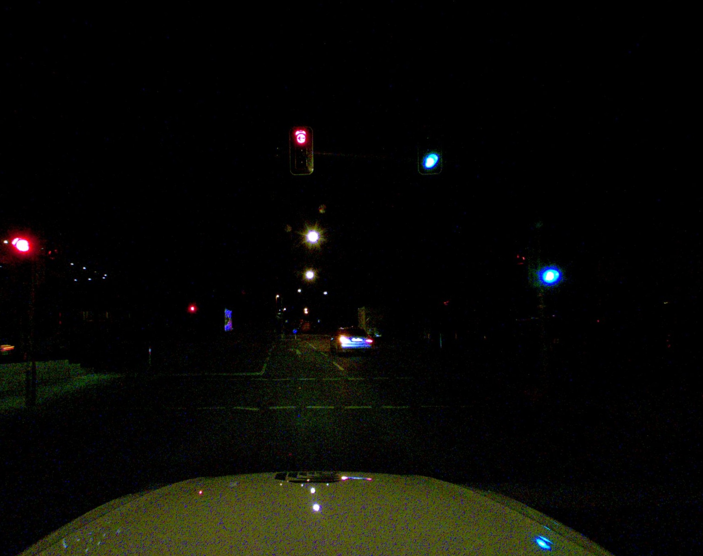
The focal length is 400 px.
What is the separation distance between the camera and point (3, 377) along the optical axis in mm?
7667

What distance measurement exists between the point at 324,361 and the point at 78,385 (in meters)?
9.36

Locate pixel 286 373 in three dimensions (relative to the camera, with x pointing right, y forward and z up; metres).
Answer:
(-2.11, 12.38, -3.01)

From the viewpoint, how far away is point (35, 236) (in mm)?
8661

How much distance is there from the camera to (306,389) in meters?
9.10

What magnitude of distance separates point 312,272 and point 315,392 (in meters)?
40.5

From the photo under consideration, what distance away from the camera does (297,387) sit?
943 cm

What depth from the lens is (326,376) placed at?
455 inches

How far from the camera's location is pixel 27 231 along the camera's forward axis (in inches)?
334

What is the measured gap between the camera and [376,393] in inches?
339

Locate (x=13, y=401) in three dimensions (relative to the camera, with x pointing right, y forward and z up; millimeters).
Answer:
(-6638, 6825, -2356)

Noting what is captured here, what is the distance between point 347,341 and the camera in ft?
62.2

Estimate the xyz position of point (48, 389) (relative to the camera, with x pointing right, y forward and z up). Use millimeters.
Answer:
(-6996, 8159, -2513)

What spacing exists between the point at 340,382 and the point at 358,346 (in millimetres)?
8534

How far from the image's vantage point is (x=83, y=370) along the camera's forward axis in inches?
420
